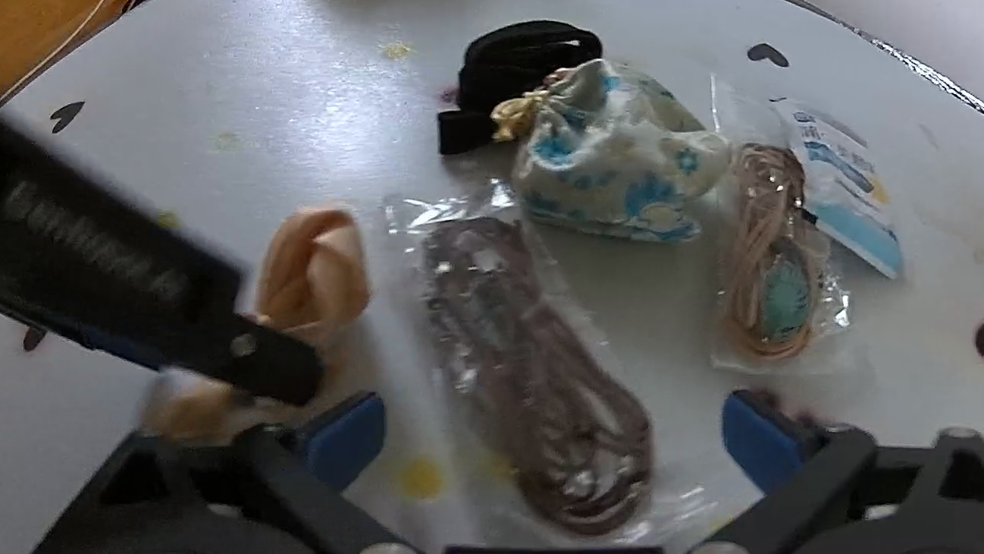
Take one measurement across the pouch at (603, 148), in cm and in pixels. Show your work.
Physical span ≈ 8.7 cm
Endpoints: (500, 124), (723, 177)
Span in pixels = √((723 - 500)² + (177 - 124)²) = 229 px
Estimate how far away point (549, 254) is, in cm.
21.7
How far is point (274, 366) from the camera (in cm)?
10.4
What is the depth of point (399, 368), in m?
0.181
